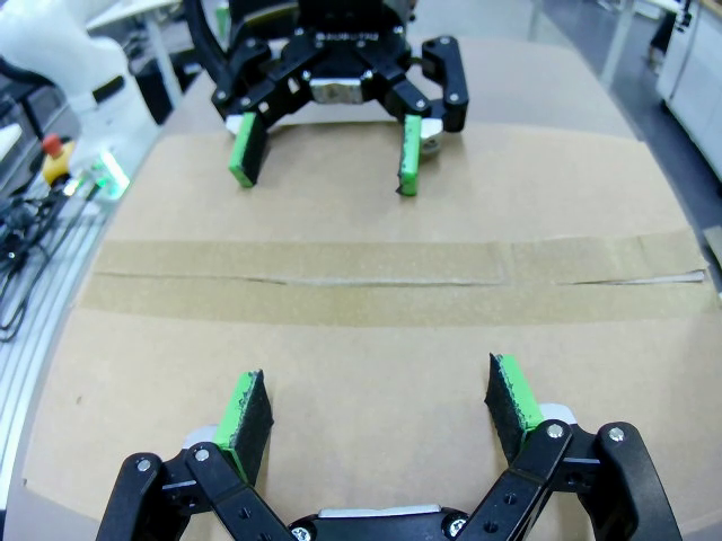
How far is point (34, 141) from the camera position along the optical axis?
88.16 inches

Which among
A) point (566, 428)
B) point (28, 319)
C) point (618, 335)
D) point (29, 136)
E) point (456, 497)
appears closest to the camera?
point (566, 428)

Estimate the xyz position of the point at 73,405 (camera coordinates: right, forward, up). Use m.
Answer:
(-0.135, 0.154, -0.058)

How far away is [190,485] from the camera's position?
0.088 metres

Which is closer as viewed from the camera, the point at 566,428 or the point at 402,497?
the point at 566,428

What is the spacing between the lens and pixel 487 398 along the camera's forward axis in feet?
0.482

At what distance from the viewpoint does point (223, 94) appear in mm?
219

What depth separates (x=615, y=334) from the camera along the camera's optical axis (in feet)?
0.517

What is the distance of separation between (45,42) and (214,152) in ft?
1.287

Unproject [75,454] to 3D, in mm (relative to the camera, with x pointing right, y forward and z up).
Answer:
(-127, 139, -77)

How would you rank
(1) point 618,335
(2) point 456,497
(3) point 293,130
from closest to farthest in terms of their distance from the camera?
(2) point 456,497 → (1) point 618,335 → (3) point 293,130

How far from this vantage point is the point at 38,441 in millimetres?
143

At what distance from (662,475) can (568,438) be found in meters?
0.079

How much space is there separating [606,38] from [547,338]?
3695 mm

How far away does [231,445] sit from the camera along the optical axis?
0.098 metres

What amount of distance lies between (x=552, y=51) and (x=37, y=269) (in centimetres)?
91.2

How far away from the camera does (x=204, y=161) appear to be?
0.798 feet

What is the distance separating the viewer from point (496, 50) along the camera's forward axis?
543mm

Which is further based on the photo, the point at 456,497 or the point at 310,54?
the point at 310,54

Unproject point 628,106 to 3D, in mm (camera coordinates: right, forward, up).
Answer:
(1576, 1907, 1033)

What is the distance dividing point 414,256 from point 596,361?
0.313 feet

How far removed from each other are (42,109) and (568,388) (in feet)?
11.786
